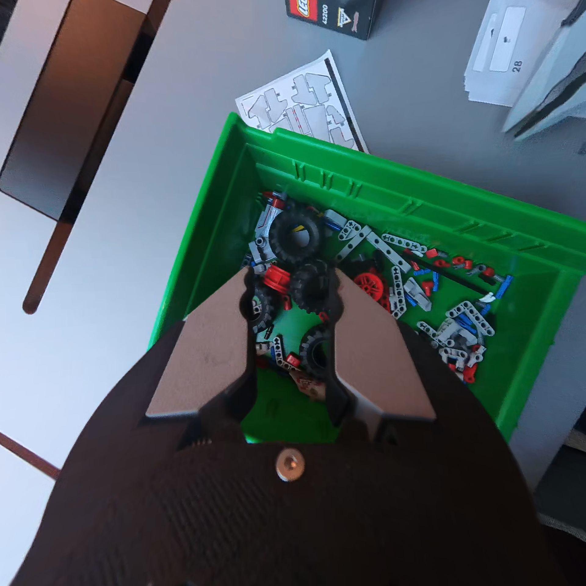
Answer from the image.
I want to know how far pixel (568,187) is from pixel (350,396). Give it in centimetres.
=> Looks like 33.4 cm.
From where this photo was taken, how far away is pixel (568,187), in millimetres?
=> Estimated at 241 mm.
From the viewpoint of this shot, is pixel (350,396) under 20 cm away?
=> yep
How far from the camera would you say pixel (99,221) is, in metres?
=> It's 0.290 m away.
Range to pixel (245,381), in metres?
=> Close to 0.071 m.
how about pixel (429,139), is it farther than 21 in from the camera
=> nope
